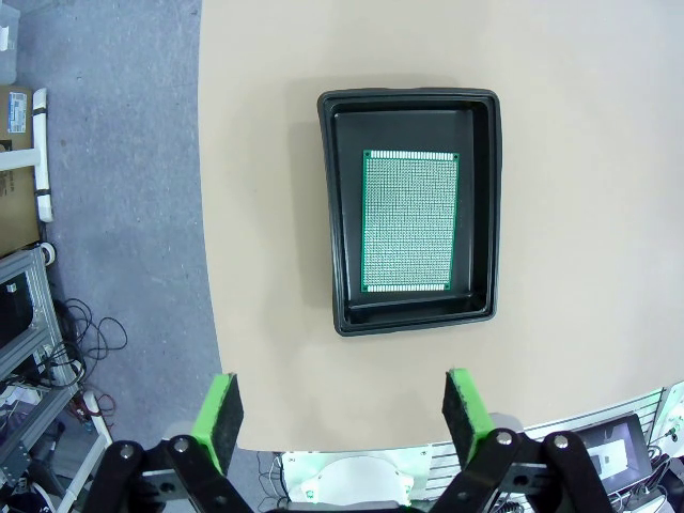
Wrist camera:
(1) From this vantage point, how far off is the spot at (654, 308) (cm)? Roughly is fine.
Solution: It's 37 centimeters away.
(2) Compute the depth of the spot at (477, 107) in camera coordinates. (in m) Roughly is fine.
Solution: I'd say 0.27 meters.
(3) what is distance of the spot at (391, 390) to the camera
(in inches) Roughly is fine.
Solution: That's 14 inches.
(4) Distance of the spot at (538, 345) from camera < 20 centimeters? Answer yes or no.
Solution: No.
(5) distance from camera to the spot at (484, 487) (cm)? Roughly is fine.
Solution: The spot at (484, 487) sits about 8 centimeters away.
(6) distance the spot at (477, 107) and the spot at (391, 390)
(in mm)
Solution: Just about 271 millimeters.
